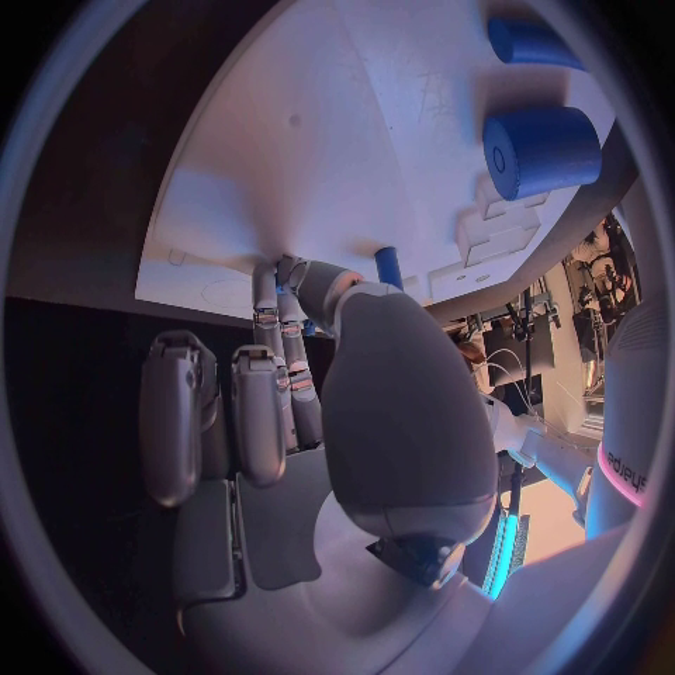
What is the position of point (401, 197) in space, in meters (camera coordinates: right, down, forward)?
(0.041, -0.067, 0.097)

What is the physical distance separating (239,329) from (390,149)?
0.992ft

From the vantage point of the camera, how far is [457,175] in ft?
0.26

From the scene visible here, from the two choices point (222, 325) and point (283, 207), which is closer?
point (283, 207)

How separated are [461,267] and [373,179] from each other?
0.16 meters

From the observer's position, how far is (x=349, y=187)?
0.09m

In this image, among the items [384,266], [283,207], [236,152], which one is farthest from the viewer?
[384,266]

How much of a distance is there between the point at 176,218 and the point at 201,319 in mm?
205

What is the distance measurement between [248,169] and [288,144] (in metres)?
0.02

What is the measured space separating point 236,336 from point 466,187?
33.3cm

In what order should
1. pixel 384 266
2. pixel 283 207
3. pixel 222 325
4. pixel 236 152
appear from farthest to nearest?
pixel 222 325 → pixel 384 266 → pixel 283 207 → pixel 236 152

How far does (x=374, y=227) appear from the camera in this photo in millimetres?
121

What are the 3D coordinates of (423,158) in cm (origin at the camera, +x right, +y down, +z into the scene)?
(4.6, -7.2, 7.3)

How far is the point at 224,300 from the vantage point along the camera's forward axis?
0.18 m

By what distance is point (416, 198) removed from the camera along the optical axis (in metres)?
0.10

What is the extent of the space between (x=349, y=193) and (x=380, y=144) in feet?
0.10

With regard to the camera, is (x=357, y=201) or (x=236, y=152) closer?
(x=236, y=152)

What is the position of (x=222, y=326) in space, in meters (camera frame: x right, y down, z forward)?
(-0.176, -0.013, 0.274)

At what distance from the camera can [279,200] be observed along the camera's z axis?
86mm

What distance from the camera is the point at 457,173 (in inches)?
3.11

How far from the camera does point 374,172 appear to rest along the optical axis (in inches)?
3.17

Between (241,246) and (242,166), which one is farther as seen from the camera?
(241,246)

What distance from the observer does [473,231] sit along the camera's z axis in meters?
0.11
